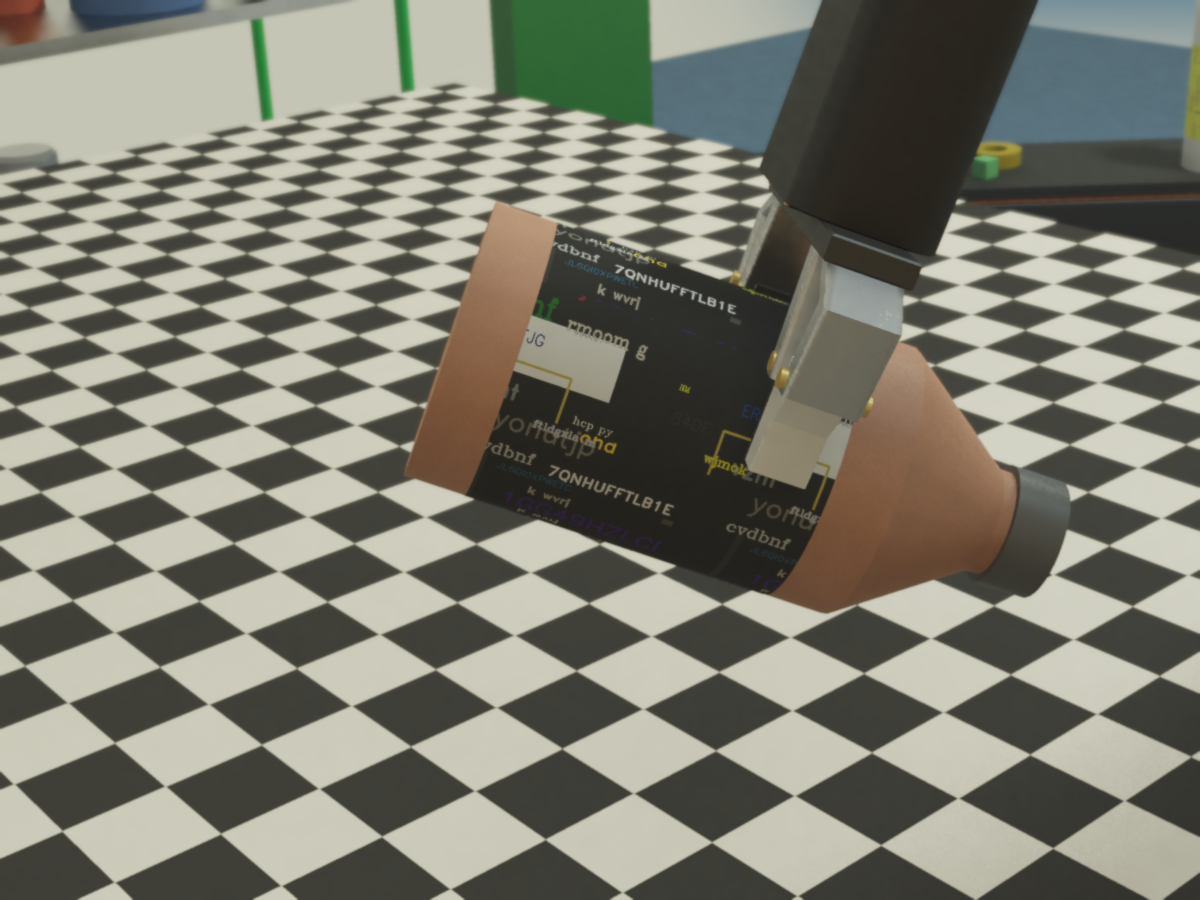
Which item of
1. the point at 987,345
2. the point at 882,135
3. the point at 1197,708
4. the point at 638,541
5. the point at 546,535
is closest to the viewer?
the point at 882,135

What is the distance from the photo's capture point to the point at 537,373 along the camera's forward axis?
39.9cm

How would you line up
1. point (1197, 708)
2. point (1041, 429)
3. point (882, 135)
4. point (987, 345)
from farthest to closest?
point (987, 345) → point (1041, 429) → point (1197, 708) → point (882, 135)

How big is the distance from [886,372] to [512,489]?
0.089 m

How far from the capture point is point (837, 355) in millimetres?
368

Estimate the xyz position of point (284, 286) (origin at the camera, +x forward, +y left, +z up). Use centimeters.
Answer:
(92.4, 15.9, 8.3)

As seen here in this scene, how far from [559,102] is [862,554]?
2393 millimetres

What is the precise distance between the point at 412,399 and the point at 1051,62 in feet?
17.070

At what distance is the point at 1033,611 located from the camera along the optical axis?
0.585 m

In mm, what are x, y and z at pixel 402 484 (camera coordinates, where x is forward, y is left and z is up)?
(694, 75, -13)

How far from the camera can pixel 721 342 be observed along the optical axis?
0.408 m

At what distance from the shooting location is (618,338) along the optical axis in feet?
1.320

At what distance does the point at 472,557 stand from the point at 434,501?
5.1cm

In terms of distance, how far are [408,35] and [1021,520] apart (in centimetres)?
119.4

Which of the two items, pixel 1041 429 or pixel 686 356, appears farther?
pixel 1041 429

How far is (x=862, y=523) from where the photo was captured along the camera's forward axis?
1.343 ft

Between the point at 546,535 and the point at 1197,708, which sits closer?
the point at 1197,708

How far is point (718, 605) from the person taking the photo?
1.956 feet

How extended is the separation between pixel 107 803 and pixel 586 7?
234.6cm

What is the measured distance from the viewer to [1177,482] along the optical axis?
670mm

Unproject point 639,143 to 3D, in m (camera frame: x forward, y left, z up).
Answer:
(1.170, -0.025, 0.196)

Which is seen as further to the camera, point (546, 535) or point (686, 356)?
point (546, 535)

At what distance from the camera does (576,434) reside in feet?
1.321
